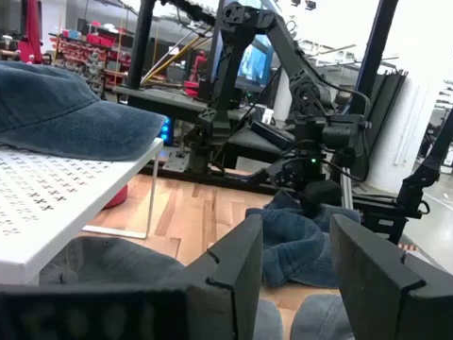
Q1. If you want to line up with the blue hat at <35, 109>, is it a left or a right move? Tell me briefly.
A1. My answer: left.

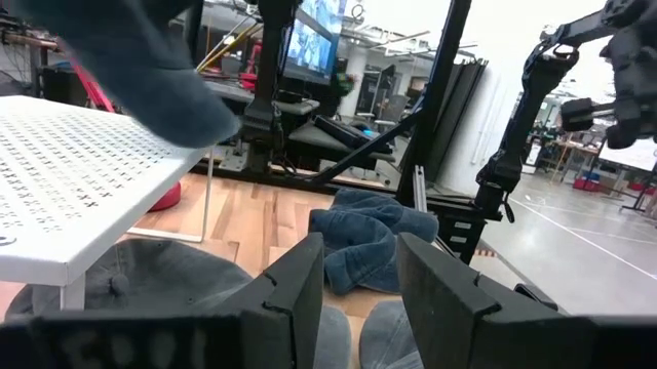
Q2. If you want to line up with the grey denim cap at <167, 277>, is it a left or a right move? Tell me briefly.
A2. My answer: left.

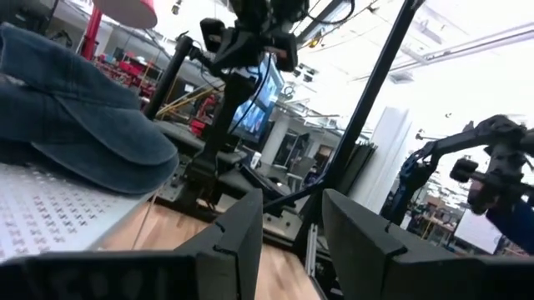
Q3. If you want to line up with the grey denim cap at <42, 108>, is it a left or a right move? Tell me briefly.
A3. My answer: left.

